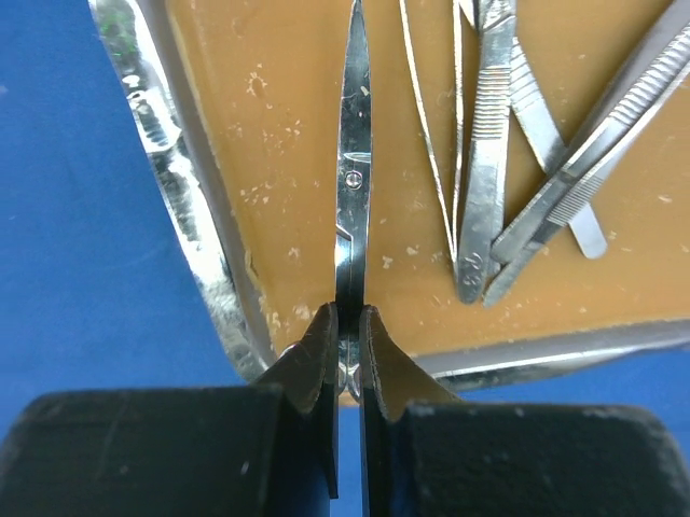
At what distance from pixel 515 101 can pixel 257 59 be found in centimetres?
8.0

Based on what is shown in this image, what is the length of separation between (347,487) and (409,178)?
0.17 metres

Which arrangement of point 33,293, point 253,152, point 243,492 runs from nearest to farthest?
point 243,492
point 253,152
point 33,293

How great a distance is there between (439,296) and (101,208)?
0.420 ft

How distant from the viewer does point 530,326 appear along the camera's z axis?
6.92 inches

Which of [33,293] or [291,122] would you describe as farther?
[33,293]

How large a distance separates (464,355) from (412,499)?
150 mm

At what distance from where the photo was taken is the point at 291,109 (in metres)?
0.13

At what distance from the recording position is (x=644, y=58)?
0.396 ft

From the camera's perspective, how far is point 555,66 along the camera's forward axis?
0.421 feet

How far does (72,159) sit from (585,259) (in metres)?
0.19

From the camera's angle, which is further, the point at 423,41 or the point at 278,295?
the point at 278,295

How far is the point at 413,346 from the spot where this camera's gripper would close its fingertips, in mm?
43

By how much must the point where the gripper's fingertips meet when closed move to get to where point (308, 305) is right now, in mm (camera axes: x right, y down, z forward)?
(-16, -2, 18)

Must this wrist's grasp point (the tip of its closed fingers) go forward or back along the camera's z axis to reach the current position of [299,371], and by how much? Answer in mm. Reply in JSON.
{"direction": "back", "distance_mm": 61}

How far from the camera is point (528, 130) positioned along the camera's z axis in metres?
0.14

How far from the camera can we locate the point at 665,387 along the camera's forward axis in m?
0.20

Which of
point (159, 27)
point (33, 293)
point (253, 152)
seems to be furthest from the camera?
point (33, 293)

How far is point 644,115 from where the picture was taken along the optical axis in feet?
0.41

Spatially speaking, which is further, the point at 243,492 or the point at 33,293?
the point at 33,293

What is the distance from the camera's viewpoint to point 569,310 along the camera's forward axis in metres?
0.17

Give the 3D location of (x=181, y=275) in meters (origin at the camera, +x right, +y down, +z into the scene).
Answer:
(-0.065, 0.004, 0.160)

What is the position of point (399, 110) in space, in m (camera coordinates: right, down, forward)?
(0.014, -0.049, 0.133)

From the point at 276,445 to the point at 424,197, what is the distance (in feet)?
0.40

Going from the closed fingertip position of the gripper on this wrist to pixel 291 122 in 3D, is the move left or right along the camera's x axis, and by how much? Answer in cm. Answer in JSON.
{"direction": "left", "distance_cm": 1.8}

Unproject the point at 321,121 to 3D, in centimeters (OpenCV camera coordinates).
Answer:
(-1.0, -4.6, 13.4)

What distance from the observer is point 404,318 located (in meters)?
0.17
